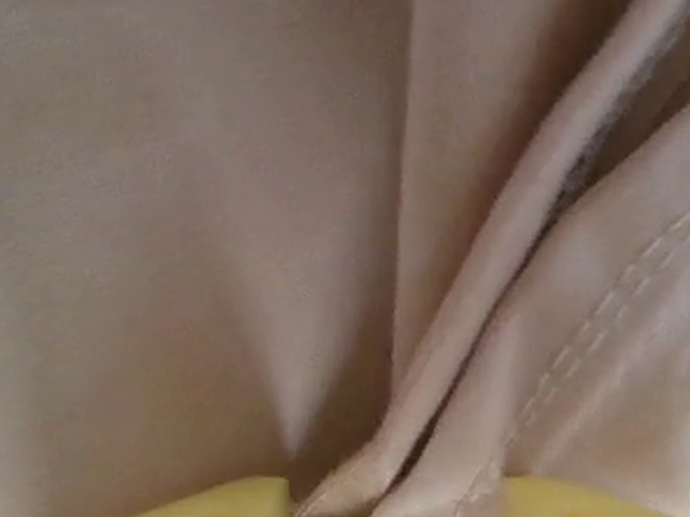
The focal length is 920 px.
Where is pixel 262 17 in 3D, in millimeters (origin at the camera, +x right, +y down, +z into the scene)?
(-7, -20, 74)

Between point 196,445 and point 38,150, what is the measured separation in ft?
0.117

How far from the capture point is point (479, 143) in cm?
8.0

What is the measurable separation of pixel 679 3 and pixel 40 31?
0.170ft

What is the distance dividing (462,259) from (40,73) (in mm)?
41

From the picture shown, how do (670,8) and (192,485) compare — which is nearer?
(670,8)

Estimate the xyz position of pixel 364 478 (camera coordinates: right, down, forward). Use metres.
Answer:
(0.002, 0.022, 0.093)

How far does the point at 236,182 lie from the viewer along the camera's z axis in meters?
0.082

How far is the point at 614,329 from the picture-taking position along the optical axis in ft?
0.286

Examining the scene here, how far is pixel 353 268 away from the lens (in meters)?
0.088

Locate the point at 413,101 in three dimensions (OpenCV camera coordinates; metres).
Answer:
(0.006, -0.014, 0.080)

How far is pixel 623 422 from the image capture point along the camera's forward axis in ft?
0.307

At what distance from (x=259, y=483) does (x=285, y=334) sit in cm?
1.4

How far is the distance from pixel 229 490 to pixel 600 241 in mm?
41

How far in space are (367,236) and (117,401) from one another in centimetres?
3.0

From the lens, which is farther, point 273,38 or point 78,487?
point 78,487

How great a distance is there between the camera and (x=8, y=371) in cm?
8.9

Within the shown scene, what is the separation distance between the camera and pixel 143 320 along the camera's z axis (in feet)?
0.290

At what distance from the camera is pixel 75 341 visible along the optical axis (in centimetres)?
8.9

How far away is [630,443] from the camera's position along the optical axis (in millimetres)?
95

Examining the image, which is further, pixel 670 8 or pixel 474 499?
pixel 474 499
